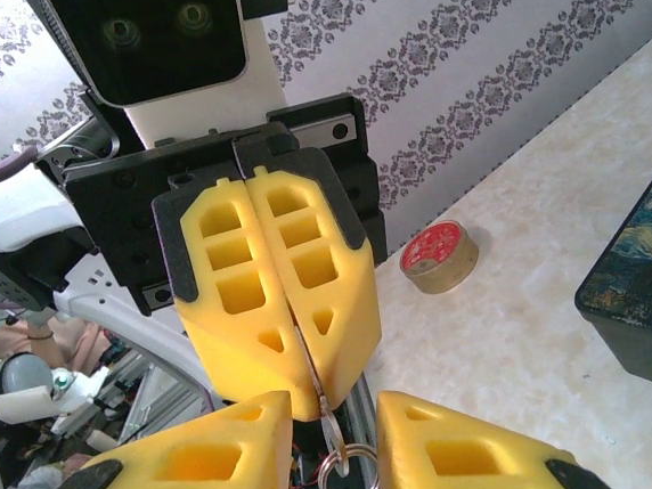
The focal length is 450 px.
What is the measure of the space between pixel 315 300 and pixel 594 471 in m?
0.322

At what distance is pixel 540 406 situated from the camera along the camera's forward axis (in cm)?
37.6

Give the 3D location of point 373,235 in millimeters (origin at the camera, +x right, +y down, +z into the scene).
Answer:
(19, -4, 176)

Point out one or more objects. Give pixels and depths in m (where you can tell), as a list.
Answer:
- dark blue starry-night box [651, 285]: 0.289 m
- key [327, 413]: 0.099 m
- silver split ring [348, 475]
- red tape roll [440, 257]: 0.562 m

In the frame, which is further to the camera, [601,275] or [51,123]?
[51,123]

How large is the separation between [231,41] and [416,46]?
0.627 m

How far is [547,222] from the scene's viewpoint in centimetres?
53.0

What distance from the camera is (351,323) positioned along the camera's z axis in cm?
10.4

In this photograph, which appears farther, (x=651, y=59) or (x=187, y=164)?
(x=651, y=59)

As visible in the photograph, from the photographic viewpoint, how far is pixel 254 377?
0.103 m

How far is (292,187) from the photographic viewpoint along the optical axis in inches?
4.95

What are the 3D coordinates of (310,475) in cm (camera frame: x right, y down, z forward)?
(-1.7, 25.3, 48.9)

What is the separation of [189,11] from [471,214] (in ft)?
1.957

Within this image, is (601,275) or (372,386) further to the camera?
(372,386)

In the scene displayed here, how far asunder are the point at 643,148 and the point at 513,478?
57.7 cm

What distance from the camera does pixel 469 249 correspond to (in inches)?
22.34

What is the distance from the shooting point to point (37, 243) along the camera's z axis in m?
0.423

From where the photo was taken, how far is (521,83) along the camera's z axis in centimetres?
71.7
